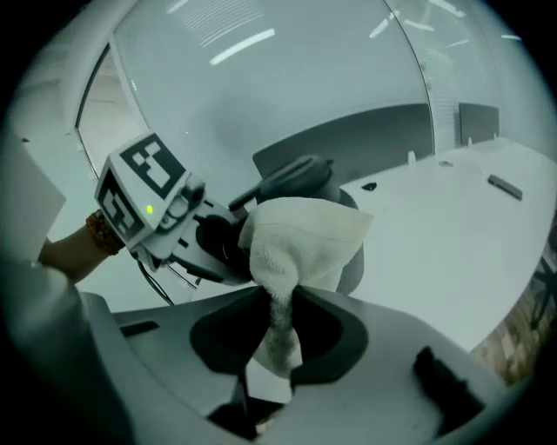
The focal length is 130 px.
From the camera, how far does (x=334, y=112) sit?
38.8cm

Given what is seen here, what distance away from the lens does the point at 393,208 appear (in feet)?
0.972

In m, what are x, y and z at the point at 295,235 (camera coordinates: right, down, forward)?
(0.010, 0.010, 0.093)

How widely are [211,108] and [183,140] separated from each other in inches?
7.25

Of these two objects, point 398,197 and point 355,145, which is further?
point 355,145

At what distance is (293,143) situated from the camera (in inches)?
16.36

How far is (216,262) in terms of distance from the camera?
0.138 m

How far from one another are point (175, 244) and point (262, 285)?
0.095 metres

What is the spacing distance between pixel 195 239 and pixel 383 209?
42.6 cm

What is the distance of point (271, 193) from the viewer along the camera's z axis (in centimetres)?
14.3

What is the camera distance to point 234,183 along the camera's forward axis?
55.7 centimetres

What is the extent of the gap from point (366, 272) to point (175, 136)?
2.646 ft

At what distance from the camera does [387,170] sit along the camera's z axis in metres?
0.444

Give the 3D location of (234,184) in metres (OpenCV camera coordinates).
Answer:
(-0.208, -0.167, 0.559)

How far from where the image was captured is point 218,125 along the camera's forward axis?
1.367 ft

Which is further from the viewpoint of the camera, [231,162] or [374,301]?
[231,162]

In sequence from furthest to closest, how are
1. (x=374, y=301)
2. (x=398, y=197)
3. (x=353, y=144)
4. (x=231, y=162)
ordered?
(x=231, y=162)
(x=353, y=144)
(x=398, y=197)
(x=374, y=301)
